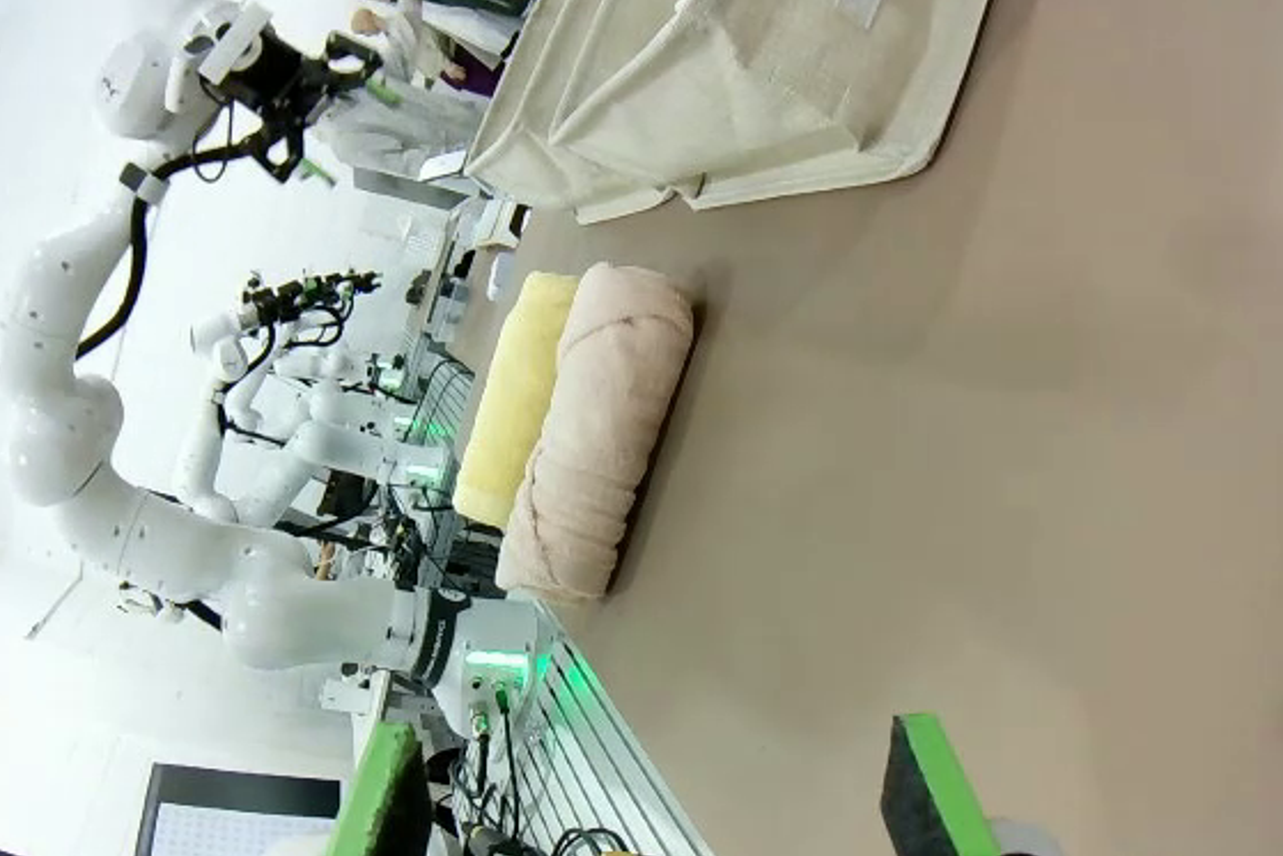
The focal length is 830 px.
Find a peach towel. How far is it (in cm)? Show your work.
Location: (604, 428)
Opposite edges: (546, 420), (653, 452)
Size in pixels = √((653 - 546)² + (452 - 420)²) = 112 px
Real size ≈ 7.0 cm
Distance = focal length · real size / size in pixels = 830 · 7.0 / 112 = 51.9 cm
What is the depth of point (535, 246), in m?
1.03
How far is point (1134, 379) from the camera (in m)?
0.22
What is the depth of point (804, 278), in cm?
41.4
